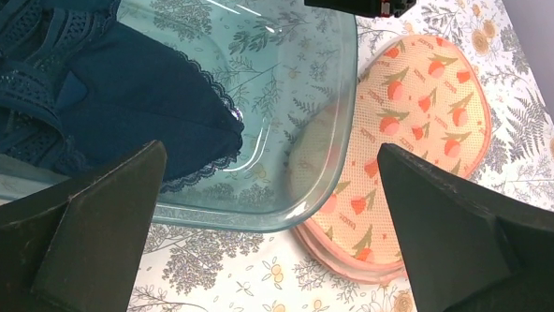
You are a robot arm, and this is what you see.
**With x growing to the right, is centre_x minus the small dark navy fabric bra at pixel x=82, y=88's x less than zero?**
no

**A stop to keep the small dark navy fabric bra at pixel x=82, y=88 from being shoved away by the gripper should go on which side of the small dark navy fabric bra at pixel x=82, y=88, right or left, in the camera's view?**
left

